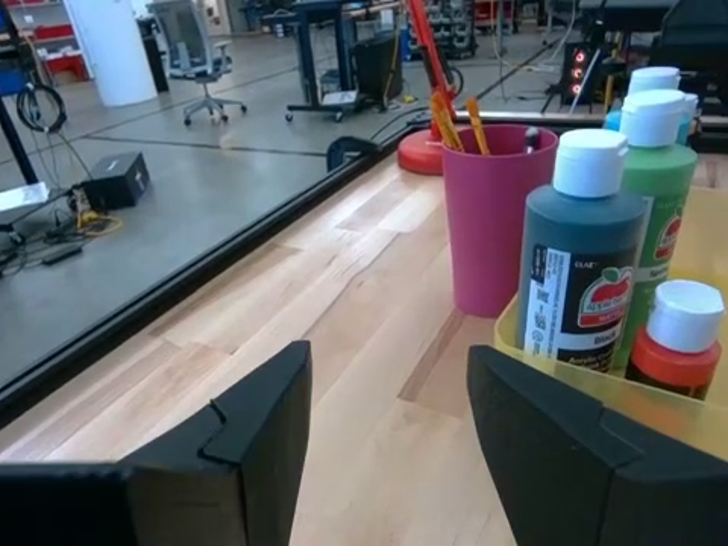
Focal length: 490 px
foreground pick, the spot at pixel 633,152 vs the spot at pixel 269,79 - the spot at pixel 633,152
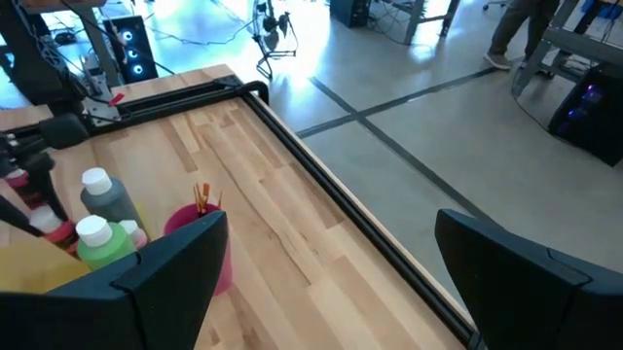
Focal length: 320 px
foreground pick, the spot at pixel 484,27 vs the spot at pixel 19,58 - the spot at pixel 19,58
